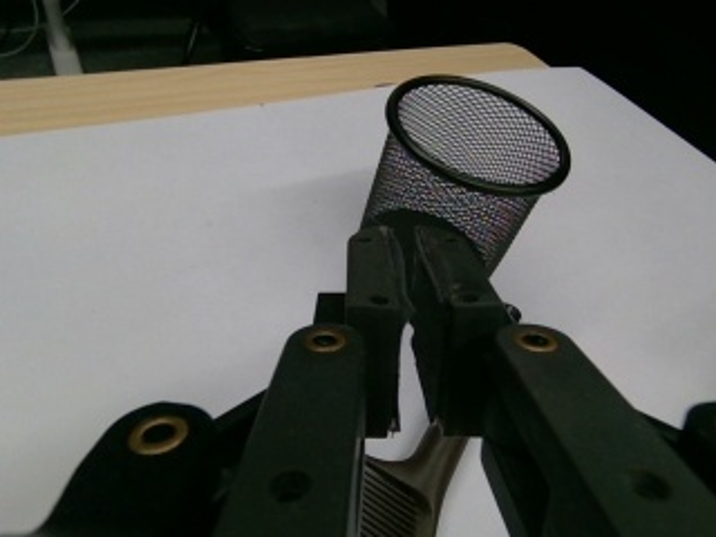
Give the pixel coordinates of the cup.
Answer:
(477, 168)

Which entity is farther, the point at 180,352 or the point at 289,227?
the point at 289,227

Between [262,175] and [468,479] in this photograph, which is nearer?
[468,479]

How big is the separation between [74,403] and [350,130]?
26.2 centimetres

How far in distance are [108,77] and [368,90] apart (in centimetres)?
21.2

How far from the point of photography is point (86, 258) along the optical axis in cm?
25.5

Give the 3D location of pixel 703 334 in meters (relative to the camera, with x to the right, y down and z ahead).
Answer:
(0.225, 0.043, 0.308)

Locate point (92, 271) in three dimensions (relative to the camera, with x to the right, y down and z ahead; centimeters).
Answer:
(-13.6, 0.2, 25.1)

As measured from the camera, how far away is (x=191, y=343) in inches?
9.28

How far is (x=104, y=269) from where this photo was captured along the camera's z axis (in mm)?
253

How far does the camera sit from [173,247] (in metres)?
0.271

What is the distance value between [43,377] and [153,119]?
0.653 feet

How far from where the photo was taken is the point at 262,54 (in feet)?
3.109

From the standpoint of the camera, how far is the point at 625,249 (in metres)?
0.349

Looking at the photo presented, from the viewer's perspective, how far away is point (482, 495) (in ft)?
0.704

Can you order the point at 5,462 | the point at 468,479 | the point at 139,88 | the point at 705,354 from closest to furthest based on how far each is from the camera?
the point at 5,462 < the point at 468,479 < the point at 705,354 < the point at 139,88

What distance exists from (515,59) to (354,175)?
0.348 m

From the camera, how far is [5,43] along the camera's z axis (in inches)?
57.08
